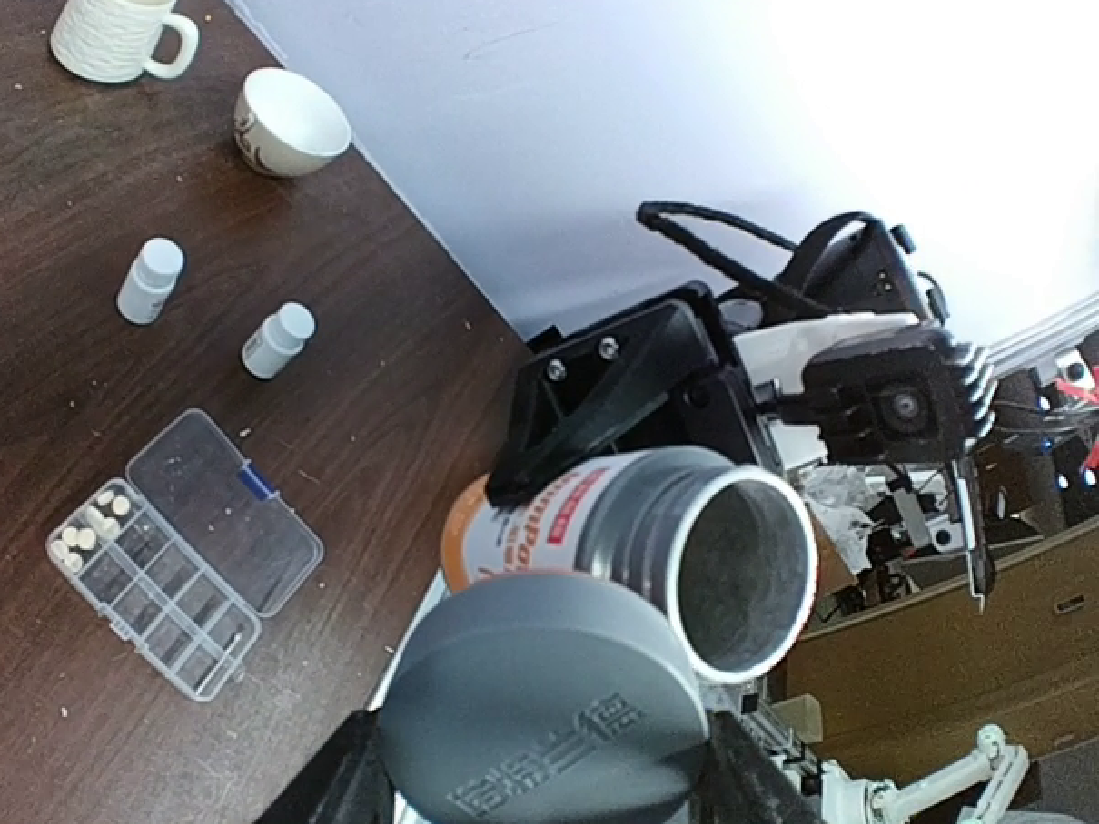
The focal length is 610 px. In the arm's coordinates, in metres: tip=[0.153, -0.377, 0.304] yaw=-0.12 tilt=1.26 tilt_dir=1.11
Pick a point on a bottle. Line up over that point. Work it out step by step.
Bottle: at (289, 329)
Where the gripper would land: (540, 748)
Offset right in the image ~ -0.012 m
Offset up in the image ~ 0.281 m
Image right, in the arm's axes = (cos(yaw), sin(yaw)) = (cos(-0.12), sin(-0.12)) = (0.993, -0.120)
Image up, in the arm's axes = (-sin(yaw), cos(yaw)) = (0.120, 0.993)
Move = offset right * image right + offset up * image up = -0.012 * (0.993, -0.120) + 0.281 * (0.120, 0.993) = (0.022, 0.280) m
Goal = tip + move = (0.153, -0.377) + (0.022, 0.280) = (0.175, -0.097) m
Length of the move = sqrt(0.022**2 + 0.280**2) = 0.281 m
Lined up already (within 0.02 m)? 0.281 >= 0.02, so no
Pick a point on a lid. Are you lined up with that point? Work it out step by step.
Lid: at (209, 492)
Where the gripper would land: (540, 748)
Offset right in the image ~ -0.010 m
Offset up in the image ~ 0.175 m
Image right, in the arm's axes = (cos(yaw), sin(yaw)) = (cos(-0.12), sin(-0.12)) = (0.993, -0.120)
Image up, in the arm's axes = (-sin(yaw), cos(yaw)) = (0.120, 0.993)
Move = offset right * image right + offset up * image up = -0.010 * (0.993, -0.120) + 0.175 * (0.120, 0.993) = (0.011, 0.175) m
Goal = tip + move = (0.153, -0.377) + (0.011, 0.175) = (0.164, -0.202) m
Length of the move = sqrt(0.011**2 + 0.175**2) = 0.175 m
Lined up (within 0.02 m)? 0.175 >= 0.02, so no
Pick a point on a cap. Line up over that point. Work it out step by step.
Cap: at (160, 258)
Where the gripper would land: (540, 748)
Offset right in the image ~ -0.112 m
Offset up in the image ~ 0.271 m
Image right, in the arm's axes = (cos(yaw), sin(yaw)) = (cos(-0.12), sin(-0.12)) = (0.993, -0.120)
Image up, in the arm's axes = (-sin(yaw), cos(yaw)) = (0.120, 0.993)
Move = offset right * image right + offset up * image up = -0.112 * (0.993, -0.120) + 0.271 * (0.120, 0.993) = (-0.079, 0.283) m
Goal = tip + move = (0.153, -0.377) + (-0.079, 0.283) = (0.074, -0.094) m
Length of the move = sqrt((-0.079)**2 + 0.283**2) = 0.294 m
Lined up already (within 0.02 m)? 0.294 >= 0.02, so no
